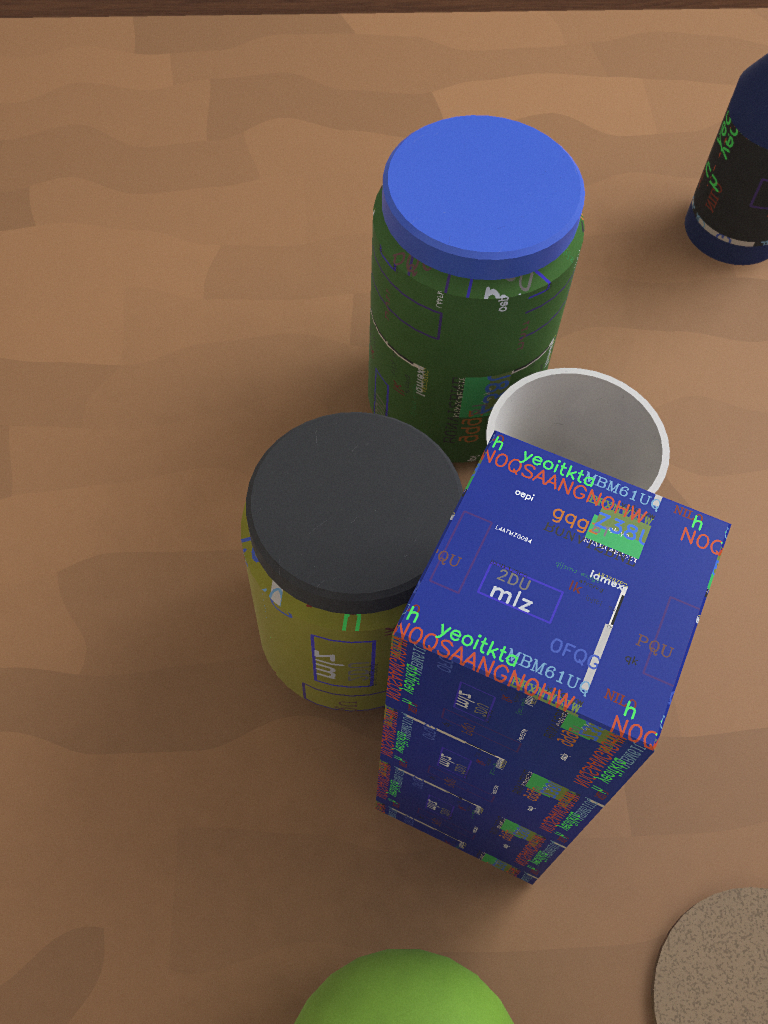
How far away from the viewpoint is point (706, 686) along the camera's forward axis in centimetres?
45.4

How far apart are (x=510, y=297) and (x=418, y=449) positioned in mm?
76

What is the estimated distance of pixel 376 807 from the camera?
16.49 inches

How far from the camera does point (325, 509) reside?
361 millimetres

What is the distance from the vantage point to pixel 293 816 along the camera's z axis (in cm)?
42.0

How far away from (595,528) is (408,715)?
8.2cm

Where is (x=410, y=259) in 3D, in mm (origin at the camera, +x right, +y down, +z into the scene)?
(11, -100, 401)

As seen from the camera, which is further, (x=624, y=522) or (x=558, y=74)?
(x=558, y=74)

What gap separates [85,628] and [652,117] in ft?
1.538

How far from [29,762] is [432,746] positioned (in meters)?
0.200

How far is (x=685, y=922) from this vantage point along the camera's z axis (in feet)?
1.313

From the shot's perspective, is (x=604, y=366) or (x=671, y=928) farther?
(x=604, y=366)

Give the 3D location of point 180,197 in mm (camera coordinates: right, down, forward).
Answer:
(-120, -185, 594)

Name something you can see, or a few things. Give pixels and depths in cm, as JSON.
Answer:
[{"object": "jar", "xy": [342, 548], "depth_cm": 35.4}]

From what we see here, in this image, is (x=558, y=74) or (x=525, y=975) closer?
(x=525, y=975)

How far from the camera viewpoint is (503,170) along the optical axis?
15.94 inches

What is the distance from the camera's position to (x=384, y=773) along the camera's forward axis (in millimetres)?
371

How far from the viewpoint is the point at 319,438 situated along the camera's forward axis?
376 mm
